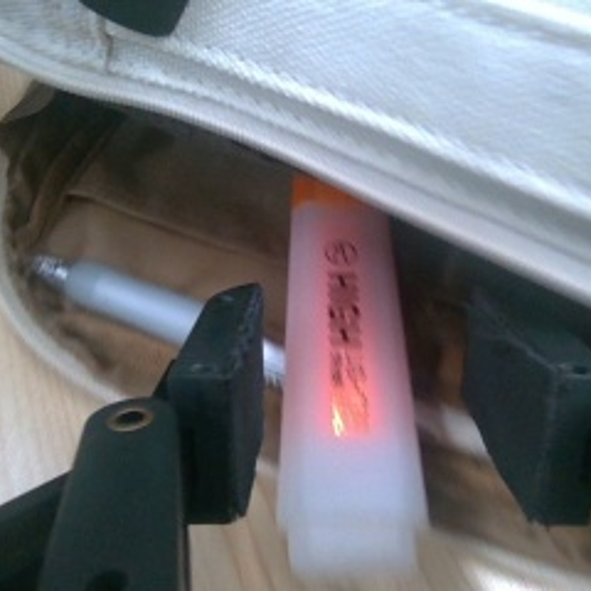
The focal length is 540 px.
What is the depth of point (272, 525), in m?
0.121
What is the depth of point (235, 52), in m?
0.083
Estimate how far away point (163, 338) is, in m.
0.136
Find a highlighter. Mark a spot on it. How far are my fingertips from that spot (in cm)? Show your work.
Where the fingertips would meet: at (361, 326), depth: about 11.2 cm
Highlighter: at (350, 488), depth: about 9.4 cm
Ahead = object depth - fingertip depth = 9.4 - 11.2 = -1.8 cm
Right of the fingertips: about -0.3 cm
Down from the fingertips: about 2.7 cm
Total distance = sqrt(ahead^2 + right^2 + down^2) = sqrt((-1.8)^2 + (-0.3)^2 + 2.7^2) = 3.3 cm
